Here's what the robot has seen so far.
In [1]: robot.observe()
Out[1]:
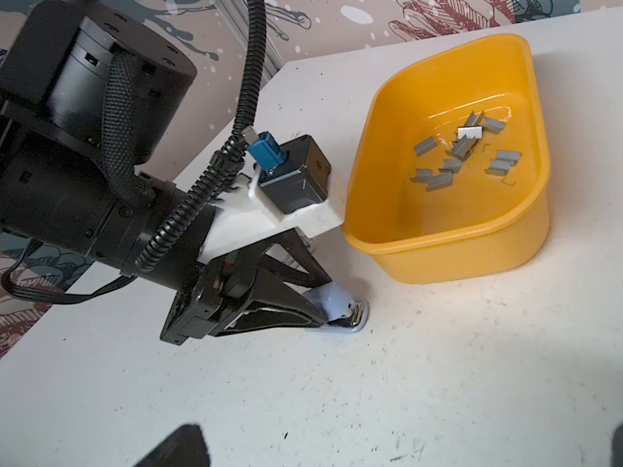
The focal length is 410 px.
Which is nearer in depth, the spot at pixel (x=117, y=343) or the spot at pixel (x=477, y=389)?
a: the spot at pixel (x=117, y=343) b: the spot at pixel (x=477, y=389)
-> b
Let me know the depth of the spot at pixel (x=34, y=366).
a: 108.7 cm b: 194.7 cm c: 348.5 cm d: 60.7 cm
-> d
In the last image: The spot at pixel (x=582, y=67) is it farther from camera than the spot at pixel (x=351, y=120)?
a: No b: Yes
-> a
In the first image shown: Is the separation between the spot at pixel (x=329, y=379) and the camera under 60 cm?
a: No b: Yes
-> b
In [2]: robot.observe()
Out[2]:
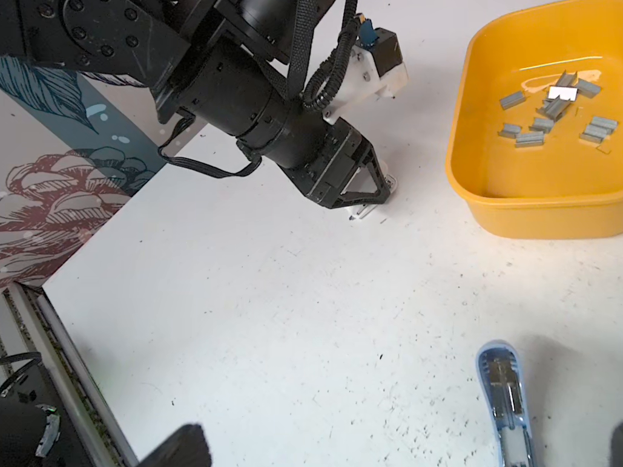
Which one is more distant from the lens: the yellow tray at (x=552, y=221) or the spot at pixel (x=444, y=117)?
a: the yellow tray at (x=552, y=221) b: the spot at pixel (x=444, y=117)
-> b
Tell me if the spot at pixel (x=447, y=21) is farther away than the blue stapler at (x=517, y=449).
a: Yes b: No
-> a
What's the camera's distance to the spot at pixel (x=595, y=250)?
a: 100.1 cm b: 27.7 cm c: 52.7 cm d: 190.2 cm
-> b
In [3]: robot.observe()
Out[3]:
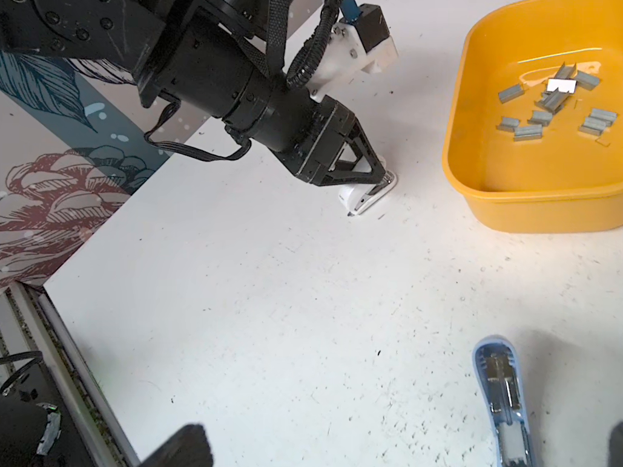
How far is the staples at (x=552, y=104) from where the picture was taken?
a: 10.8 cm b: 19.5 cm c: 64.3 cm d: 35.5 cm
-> d
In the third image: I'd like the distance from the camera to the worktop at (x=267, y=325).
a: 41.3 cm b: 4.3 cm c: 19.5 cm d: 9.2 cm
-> a
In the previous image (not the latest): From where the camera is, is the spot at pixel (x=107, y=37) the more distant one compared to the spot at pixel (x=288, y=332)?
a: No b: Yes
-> a
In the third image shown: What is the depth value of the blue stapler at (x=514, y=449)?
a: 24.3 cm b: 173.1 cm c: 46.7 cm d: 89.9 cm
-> a
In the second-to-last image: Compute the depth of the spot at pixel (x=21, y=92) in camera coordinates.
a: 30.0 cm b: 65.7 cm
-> b
